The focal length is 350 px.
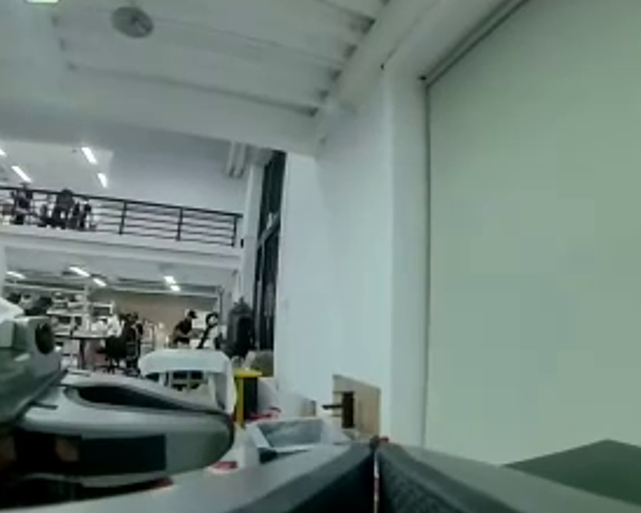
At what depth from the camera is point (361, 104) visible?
2.131m

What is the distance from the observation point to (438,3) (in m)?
1.367

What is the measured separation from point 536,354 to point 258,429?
122.4 centimetres

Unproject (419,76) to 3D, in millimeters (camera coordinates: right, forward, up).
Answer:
(512, 1757, 986)

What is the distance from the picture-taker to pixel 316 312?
2437 millimetres

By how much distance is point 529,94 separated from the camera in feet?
3.596

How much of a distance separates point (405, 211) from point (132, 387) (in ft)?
4.896

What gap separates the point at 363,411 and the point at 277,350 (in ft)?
6.578

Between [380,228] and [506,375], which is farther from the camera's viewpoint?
[380,228]

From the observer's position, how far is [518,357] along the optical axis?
1.029m

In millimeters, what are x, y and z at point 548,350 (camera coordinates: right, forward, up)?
(694, 923, -287)

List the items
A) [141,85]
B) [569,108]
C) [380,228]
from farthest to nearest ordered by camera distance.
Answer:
1. [141,85]
2. [380,228]
3. [569,108]

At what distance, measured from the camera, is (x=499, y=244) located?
3.872 feet

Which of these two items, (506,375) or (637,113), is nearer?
(637,113)

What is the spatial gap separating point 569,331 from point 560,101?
759 millimetres

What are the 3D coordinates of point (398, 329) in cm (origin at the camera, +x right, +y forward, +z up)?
(33.4, 147.4, -31.4)

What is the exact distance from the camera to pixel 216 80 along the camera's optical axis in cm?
237.6

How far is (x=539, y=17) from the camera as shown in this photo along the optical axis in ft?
3.479

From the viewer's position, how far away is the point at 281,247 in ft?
11.922

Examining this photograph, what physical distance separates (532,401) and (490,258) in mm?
533

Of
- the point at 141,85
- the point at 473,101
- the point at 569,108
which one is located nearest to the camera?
the point at 569,108

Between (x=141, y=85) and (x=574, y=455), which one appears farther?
(x=141, y=85)

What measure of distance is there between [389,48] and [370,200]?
0.843 meters
